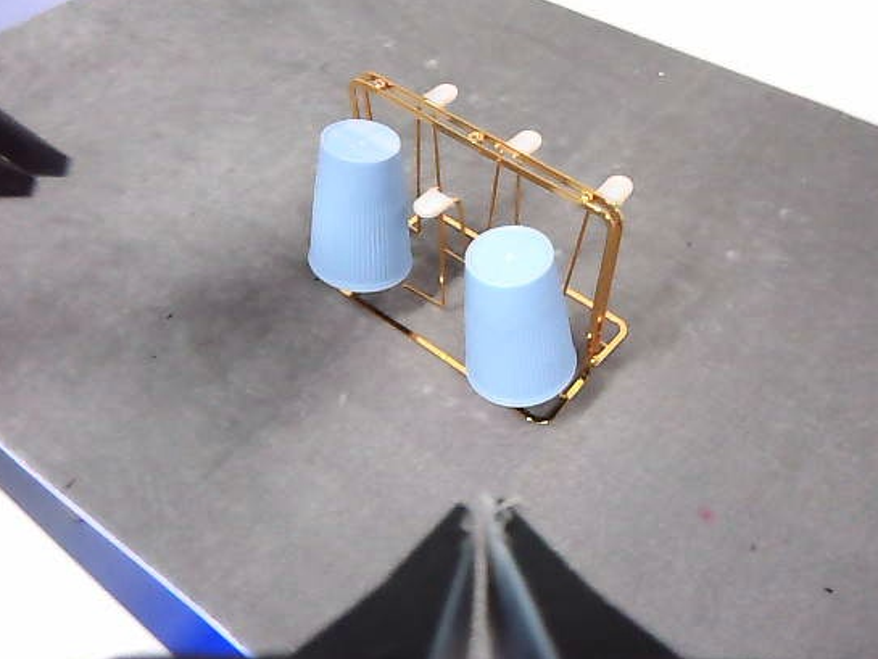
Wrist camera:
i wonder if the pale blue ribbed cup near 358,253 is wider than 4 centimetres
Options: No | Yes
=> Yes
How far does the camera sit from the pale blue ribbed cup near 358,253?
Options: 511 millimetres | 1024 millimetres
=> 511 millimetres
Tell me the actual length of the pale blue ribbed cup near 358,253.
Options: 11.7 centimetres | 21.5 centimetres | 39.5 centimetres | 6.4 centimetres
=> 11.7 centimetres
